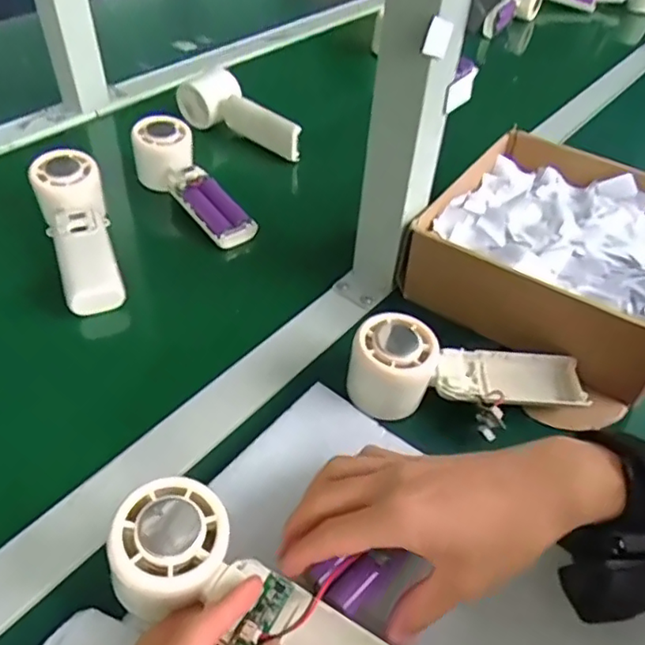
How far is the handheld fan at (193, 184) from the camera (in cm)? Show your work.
Edges: (138, 120), (230, 249)
True size ≈ 15.6 cm
Size in pixels = sqrt((230 - 138)^2 + (249 - 120)^2) = 158 px
Focal length ≈ 580 px
Depth = focal length * true size / size in pixels = 580 * 15.6 / 158 = 57.3 cm
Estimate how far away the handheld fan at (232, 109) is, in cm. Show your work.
Edges: (178, 87), (301, 130)
True size ≈ 14.7 cm
Size in pixels = sqrt((301 - 178)^2 + (130 - 87)^2) = 130 px
Depth = focal length * true size / size in pixels = 580 * 14.7 / 130 = 65.6 cm
